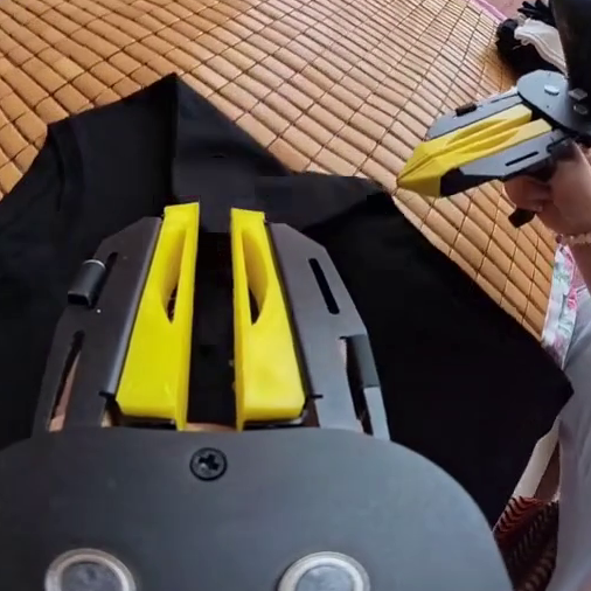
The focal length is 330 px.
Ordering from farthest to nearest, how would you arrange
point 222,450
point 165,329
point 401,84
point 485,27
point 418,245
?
point 485,27 > point 401,84 > point 418,245 > point 165,329 > point 222,450

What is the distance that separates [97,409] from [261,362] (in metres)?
0.037

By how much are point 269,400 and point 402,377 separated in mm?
213

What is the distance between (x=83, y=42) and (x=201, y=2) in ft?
0.562

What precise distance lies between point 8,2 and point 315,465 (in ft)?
1.963

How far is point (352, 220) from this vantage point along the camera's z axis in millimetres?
269

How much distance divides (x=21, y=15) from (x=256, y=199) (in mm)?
419

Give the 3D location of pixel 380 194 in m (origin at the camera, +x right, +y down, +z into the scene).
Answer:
(0.078, -0.085, 0.282)

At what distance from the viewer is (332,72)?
0.322 m

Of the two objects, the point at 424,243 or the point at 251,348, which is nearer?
the point at 251,348

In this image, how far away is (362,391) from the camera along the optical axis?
7.7 cm

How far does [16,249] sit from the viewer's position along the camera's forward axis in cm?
18.6

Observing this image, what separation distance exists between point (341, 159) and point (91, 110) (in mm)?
241

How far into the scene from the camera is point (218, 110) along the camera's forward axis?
26.6 centimetres

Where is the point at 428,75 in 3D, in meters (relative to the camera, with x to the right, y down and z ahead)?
(0.202, -0.285, 0.375)

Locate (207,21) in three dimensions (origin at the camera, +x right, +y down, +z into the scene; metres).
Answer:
(-0.094, -0.326, 0.291)

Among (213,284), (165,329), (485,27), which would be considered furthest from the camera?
(485,27)

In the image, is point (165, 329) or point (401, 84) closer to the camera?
point (165, 329)

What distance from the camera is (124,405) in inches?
2.45

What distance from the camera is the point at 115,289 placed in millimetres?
79

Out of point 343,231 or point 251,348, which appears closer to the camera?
point 251,348

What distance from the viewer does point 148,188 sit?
22.9 cm

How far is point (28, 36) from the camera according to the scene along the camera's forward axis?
0.698ft
